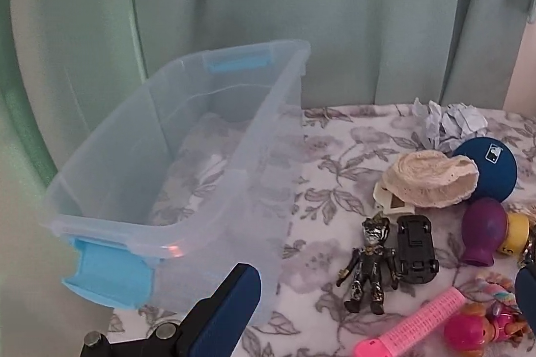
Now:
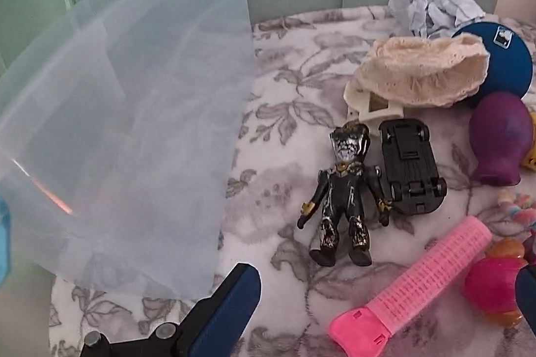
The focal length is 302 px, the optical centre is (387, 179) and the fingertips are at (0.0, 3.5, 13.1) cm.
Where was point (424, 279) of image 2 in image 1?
[416, 325]
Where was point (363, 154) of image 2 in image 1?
[384, 239]
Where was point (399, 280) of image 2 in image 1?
[401, 324]
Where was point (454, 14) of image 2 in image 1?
[461, 126]
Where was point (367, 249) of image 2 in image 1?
[382, 304]
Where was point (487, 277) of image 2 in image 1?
[459, 328]
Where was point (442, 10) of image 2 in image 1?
[453, 120]
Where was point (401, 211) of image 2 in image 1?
[406, 281]
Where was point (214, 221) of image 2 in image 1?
[272, 274]
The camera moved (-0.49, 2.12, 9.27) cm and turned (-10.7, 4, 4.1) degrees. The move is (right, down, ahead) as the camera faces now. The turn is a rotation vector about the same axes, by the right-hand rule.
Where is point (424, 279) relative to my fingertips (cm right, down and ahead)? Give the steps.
Match in image 1: (416, 325)
Lens distortion: too large to triangulate
Estimated depth ≈ 15.0 cm
Right of the camera ≈ 1.9 cm
Down from the camera ≈ 5.2 cm
From the fingertips = (right, down, depth) − fingertips = (1.9, 5.2, 15.0) − (0.0, 3.5, 13.1) = (1.9, 1.7, 1.9) cm
Between the fingers? no
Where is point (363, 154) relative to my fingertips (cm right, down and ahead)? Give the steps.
Match in image 1: (384, 239)
Lens distortion: small
With the camera's turn undone = (384, 239) rotated by (10.7, -4, -4.1) degrees = (365, 183)
Parallax in y = 183 − 154 = 29 px
Pixels from centre = 183 − 179 = 4 px
Depth = (focal length × move down − pixels from centre × move ahead) ÷ parallax = (302 × 2.12 − 4 × 9.27) ÷ 29 = (640.24 − 37.08) ÷ 29 = 603.16 ÷ 29 = 20.8 cm
Right of the camera = (x − centre x) × depth ÷ focal length = (363 − 387) × 20.8 ÷ 302 = -1.7 cm
Down from the camera = (y − centre y) × depth ÷ focal length = (154 − 179) × 20.8 ÷ 302 = -1.7 cm
From the fingertips = (right, down, depth) − fingertips = (-1.7, -1.7, 20.8) − (0.0, 3.5, 13.1) = (-1.7, -5.2, 7.7) cm
Between the fingers? no
